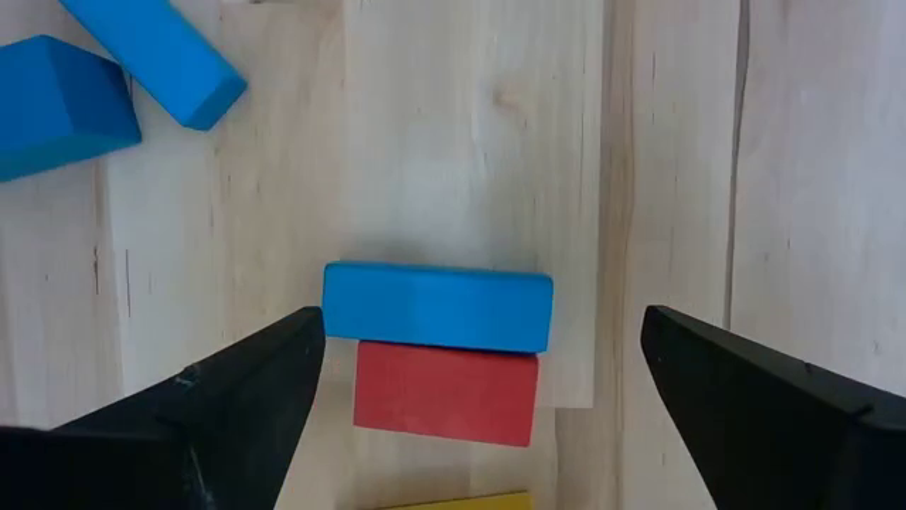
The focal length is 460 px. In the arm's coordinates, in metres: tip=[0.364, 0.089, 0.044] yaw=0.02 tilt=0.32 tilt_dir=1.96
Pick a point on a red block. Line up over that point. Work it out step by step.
Red block: at (450, 394)
Where the gripper would land: (499, 301)
Gap right in the picture ≈ -0.016 m
Gap up in the picture ≈ -0.032 m
Picture right, in the arm's axes = (cos(yaw), sin(yaw)) = (cos(0.02), sin(0.02)) = (1.000, 0.020)
Picture up, in the arm's axes = (-sin(yaw), cos(yaw)) = (-0.020, 1.000)
Move = gap right × picture right + gap up × picture up = -0.016 × (1.000, 0.020) + (-0.032) × (-0.020, 1.000) = (-0.015, -0.032) m
New position = tip + move = (0.364, 0.089) + (-0.015, -0.032) = (0.349, 0.057) m
Distance to move = √((-0.015)² + (-0.032)²) = 0.035 m
Lined up already (within 0.02 m)? 0.035 ≥ 0.02, so no
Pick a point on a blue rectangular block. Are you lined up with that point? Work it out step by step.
Blue rectangular block: at (67, 114)
Where the gripper would land: (499, 301)
Gap right in the picture ≈ -0.133 m
Gap up in the picture ≈ 0.059 m
Picture right, in the arm's axes = (cos(yaw), sin(yaw)) = (cos(0.02), sin(0.02)) = (1.000, 0.020)
Picture up, in the arm's axes = (-sin(yaw), cos(yaw)) = (-0.020, 1.000)
Move = gap right × picture right + gap up × picture up = -0.133 × (1.000, 0.020) + 0.059 × (-0.020, 1.000) = (-0.134, 0.056) m
New position = tip + move = (0.364, 0.089) + (-0.134, 0.056) = (0.230, 0.145) m
Distance to move = √((-0.134)² + 0.056²) = 0.145 m
Lined up (within 0.02 m)? 0.145 ≥ 0.02, so no
